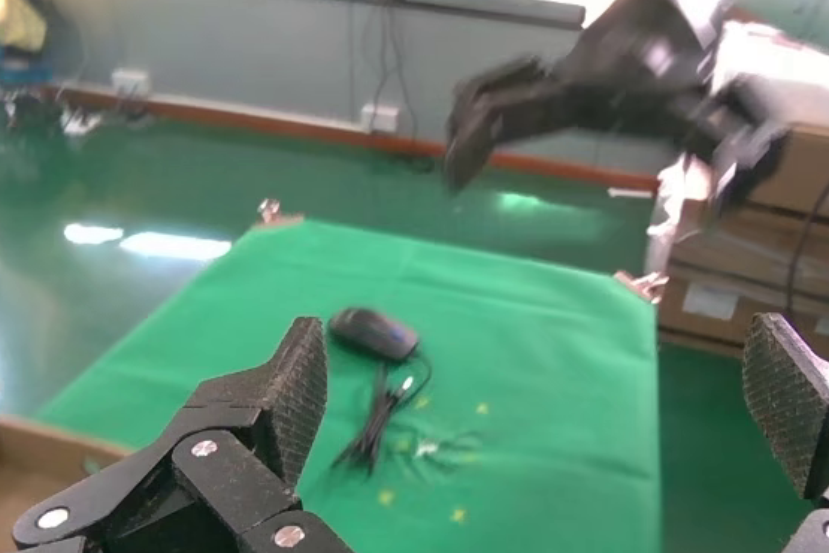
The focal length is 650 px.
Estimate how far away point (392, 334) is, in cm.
66.2
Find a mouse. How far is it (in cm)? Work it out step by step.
Pixel: (369, 331)
Edges: (332, 317), (414, 348)
Size in pixels = sqrt((414 - 332)^2 + (348 - 317)^2) = 88 px
Actual size ≈ 9.2 cm
Depth = focal length * actual size / size in pixels = 650 * 9.2 / 88 = 68.0 cm
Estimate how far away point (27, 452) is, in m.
0.53
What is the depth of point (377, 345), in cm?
65.2
